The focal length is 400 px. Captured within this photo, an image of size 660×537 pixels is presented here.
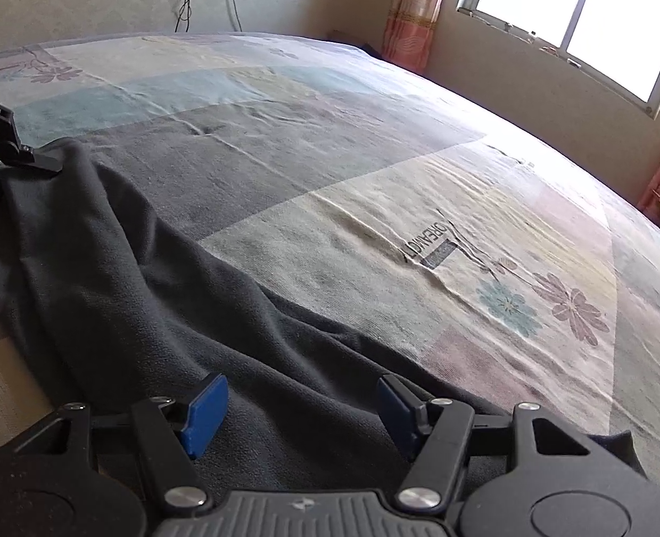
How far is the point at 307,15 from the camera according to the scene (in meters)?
2.10

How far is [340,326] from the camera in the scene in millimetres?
246

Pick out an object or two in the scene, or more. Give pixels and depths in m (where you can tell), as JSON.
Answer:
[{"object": "bed", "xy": [423, 223], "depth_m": 0.403}, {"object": "bright window", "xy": [578, 5]}, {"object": "dark grey garment", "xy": [131, 287], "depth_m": 0.183}]

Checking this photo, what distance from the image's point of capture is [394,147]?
0.56 m

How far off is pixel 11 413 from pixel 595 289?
1.915 feet

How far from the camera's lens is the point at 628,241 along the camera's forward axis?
0.69m

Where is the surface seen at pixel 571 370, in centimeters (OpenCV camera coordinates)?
(21.6, 8.6, 29.6)

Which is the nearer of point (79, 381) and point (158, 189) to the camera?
point (79, 381)

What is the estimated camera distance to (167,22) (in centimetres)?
143.5

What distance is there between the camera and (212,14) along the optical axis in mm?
1609

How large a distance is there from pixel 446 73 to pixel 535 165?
5.987 ft

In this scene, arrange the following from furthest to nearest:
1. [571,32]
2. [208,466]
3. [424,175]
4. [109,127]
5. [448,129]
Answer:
[571,32] → [448,129] → [424,175] → [109,127] → [208,466]

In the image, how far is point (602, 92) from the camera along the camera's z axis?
180.0cm

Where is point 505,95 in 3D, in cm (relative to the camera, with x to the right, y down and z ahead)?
(111.0, -109.2, 214.4)

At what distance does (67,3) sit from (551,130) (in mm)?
2568

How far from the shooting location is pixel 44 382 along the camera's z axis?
0.16 meters

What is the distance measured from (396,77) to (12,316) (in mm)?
1286

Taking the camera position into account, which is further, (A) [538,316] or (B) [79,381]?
(A) [538,316]
